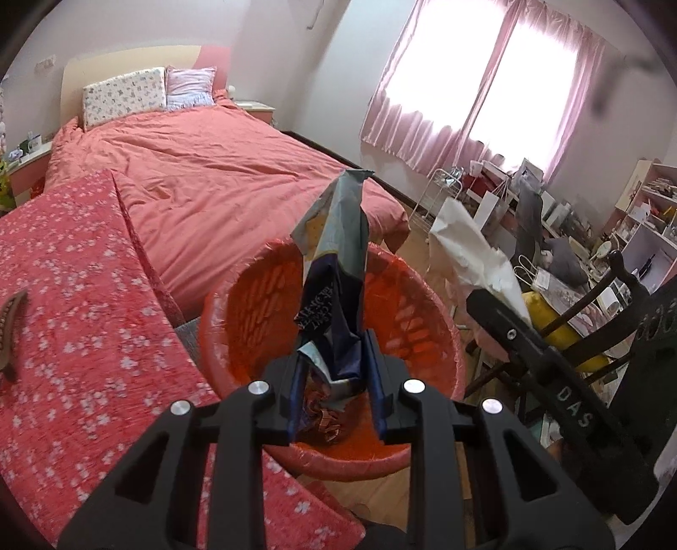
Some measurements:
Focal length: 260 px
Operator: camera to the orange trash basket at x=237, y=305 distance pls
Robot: 248 mm.
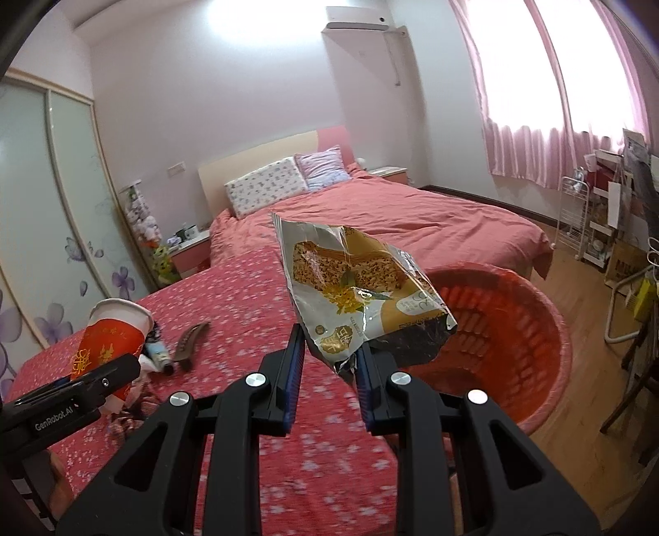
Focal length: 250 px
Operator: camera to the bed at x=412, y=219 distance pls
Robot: 1132 mm.
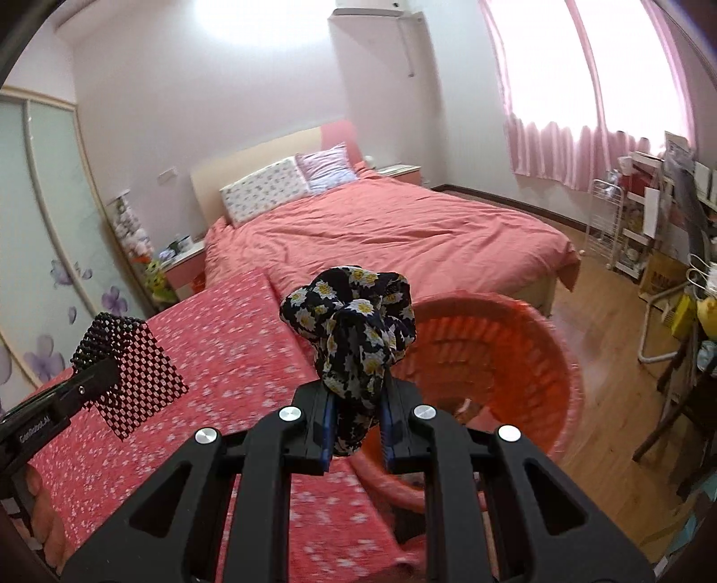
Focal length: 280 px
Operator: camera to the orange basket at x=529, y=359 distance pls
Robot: 292 mm.
